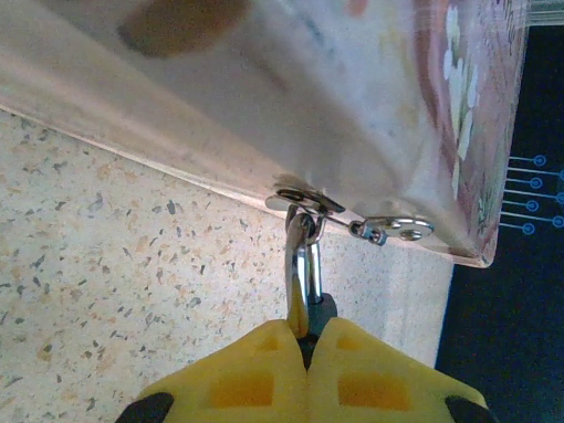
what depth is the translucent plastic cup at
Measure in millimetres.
can't see any translucent plastic cup
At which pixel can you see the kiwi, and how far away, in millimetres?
no kiwi visible
